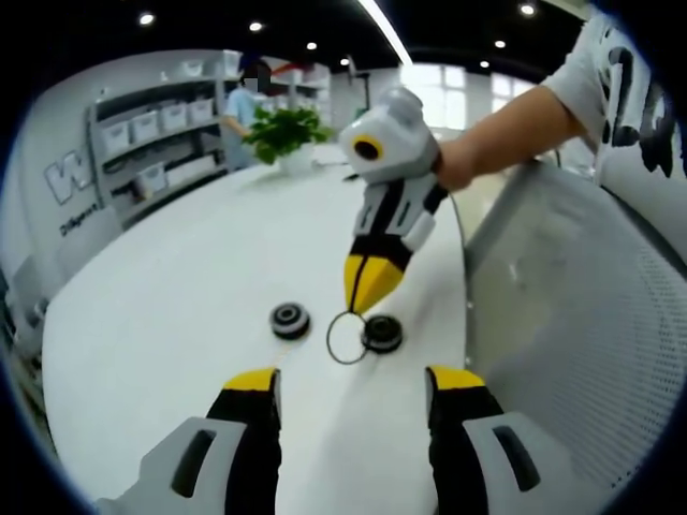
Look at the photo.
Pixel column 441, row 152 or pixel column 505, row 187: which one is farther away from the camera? pixel column 505, row 187
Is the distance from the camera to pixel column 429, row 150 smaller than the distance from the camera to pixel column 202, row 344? yes
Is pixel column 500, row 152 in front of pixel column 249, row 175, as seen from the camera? yes
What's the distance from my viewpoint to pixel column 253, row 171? 1106 mm
